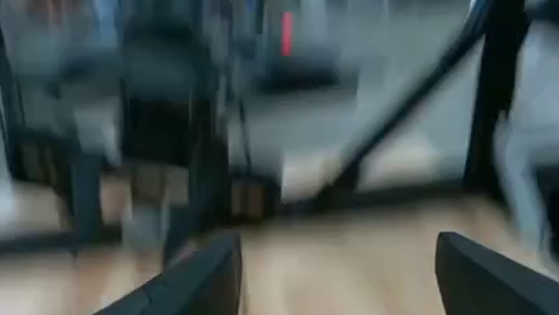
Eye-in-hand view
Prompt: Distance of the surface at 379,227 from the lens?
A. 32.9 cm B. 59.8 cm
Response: B. 59.8 cm

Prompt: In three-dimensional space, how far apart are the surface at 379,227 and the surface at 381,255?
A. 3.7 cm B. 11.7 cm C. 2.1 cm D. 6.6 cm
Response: D. 6.6 cm

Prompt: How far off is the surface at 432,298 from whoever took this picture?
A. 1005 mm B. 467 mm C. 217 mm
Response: B. 467 mm

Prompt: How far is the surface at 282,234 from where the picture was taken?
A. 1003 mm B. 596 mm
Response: B. 596 mm

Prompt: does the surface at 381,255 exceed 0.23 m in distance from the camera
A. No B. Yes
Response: B. Yes

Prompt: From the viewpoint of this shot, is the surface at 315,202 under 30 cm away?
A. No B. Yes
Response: A. No

